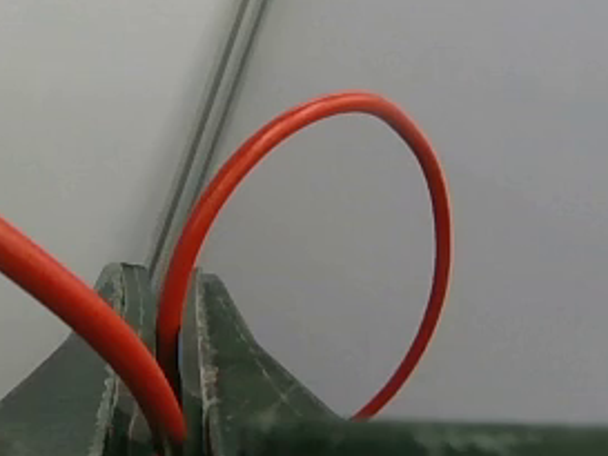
please estimate depth for pixel (217,256) 103.5 centimetres
please estimate depth for pixel (520,116) 80.2 centimetres
Length of the straight line joining pixel (217,256) and pixel (399,270)? 24.1 centimetres
